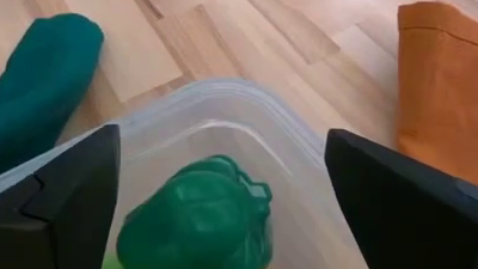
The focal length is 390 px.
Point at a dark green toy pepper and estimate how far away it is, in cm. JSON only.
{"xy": [194, 246], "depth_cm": 12.6}
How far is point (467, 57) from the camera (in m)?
0.196
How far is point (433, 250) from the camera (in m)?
0.070
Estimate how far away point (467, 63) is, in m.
0.196
